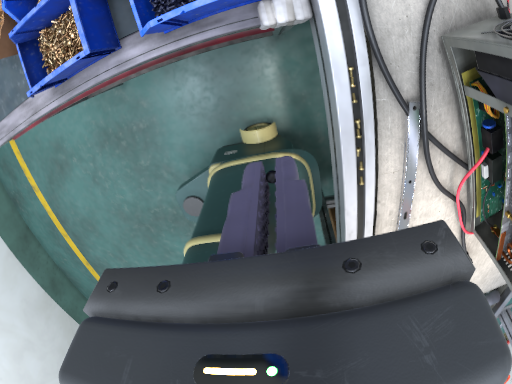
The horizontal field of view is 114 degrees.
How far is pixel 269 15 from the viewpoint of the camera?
238 mm

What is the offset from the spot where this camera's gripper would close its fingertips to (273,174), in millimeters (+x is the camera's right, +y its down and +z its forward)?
(0, 1, -6)

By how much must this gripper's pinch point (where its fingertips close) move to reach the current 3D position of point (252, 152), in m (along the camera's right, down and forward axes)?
(-0.023, -0.139, 0.814)

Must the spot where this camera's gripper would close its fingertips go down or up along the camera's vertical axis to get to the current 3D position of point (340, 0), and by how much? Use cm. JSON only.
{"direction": "up", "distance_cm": 18.8}

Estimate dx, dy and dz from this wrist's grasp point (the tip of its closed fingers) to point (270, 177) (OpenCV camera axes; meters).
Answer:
(-0.001, 0.003, -0.005)

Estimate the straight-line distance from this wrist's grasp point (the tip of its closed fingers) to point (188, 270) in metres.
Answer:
0.094

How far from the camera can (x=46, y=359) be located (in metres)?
1.419

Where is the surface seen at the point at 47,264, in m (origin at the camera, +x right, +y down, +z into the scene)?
(-1.963, 0.682, 1.797)

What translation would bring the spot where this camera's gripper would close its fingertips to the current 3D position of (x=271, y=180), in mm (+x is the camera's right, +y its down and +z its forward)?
(-1, 4, -5)

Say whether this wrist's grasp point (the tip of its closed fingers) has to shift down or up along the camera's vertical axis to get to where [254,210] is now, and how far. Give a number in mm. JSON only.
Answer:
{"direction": "down", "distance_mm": 19}

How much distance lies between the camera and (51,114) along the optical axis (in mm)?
434

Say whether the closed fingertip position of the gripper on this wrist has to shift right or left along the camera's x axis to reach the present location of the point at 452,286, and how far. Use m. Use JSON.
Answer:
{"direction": "right", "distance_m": 0.033}

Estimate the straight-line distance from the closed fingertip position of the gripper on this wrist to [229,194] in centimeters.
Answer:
65.5

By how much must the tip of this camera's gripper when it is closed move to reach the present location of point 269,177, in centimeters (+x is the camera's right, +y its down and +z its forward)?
(-0.2, 0.3, -0.5)

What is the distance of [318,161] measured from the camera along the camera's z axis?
119.3 cm

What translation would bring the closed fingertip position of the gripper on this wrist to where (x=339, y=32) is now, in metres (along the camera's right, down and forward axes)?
(0.076, -0.152, 0.067)

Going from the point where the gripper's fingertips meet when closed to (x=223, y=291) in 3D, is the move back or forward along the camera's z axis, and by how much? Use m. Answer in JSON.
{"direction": "back", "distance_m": 0.092}
